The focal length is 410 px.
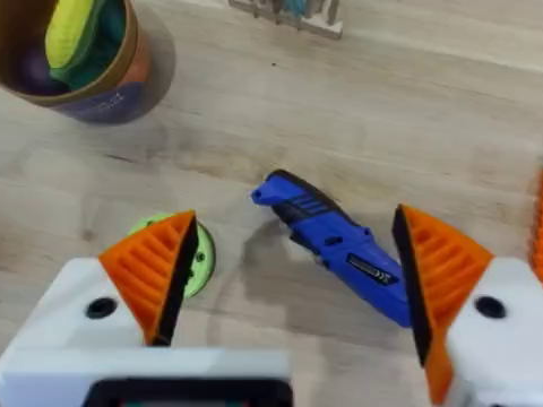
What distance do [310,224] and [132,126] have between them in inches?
8.65

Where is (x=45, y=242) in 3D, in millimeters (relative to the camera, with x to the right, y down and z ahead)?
(-231, 40, 432)

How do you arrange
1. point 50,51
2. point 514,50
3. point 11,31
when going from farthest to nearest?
point 514,50
point 11,31
point 50,51

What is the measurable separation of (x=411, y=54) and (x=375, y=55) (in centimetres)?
4.0

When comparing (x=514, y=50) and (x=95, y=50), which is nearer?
(x=95, y=50)

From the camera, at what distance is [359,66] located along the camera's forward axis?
17.50 inches

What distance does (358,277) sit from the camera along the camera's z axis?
1.183 feet

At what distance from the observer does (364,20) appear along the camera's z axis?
17.72 inches

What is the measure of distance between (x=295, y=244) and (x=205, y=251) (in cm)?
9.1

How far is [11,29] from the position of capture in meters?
0.393

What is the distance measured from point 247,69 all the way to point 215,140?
86 mm

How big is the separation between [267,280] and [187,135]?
175mm

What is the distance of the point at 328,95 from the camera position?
0.442 meters

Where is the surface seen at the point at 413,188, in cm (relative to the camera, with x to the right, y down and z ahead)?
(14.9, -1.6, 42.9)

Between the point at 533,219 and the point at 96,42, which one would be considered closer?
the point at 96,42

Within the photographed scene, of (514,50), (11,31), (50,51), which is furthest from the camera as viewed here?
(514,50)

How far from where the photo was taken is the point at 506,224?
0.422m

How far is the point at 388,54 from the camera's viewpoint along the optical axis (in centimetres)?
44.5

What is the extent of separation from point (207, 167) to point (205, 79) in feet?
0.318

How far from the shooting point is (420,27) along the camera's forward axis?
0.448m

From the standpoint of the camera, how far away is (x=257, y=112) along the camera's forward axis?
0.442m

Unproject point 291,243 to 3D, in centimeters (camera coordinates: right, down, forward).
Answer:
(2.0, 4.1, 42.6)

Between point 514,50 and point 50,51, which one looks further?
point 514,50
